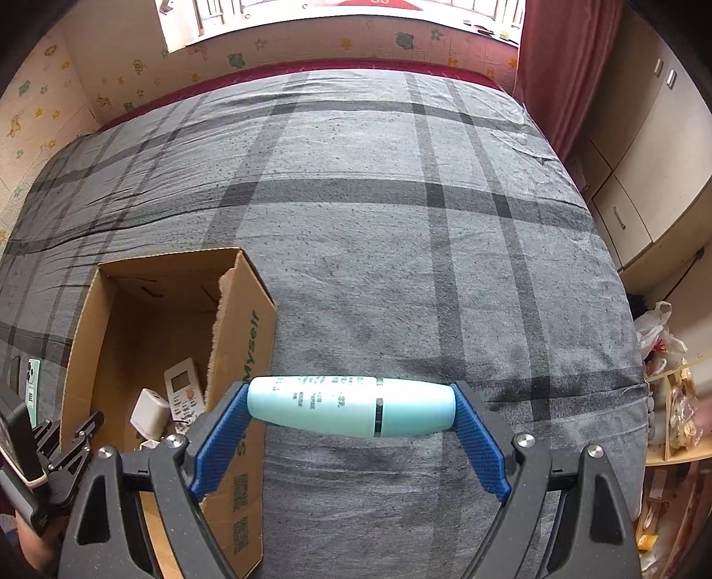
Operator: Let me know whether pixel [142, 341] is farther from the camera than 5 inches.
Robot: Yes
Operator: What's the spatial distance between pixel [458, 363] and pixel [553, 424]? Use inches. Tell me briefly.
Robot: Straight-line distance, pixel [458, 363] to pixel [553, 424]: 5.9 inches.
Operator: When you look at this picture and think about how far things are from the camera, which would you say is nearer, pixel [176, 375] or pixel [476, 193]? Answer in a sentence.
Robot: Between pixel [176, 375] and pixel [476, 193], the one closer to the camera is pixel [176, 375].
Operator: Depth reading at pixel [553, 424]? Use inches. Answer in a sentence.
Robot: The photo places pixel [553, 424] at a depth of 9.3 inches.
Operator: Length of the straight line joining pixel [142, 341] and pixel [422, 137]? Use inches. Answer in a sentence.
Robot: Taking depth into account, pixel [142, 341] and pixel [422, 137] are 23.0 inches apart.
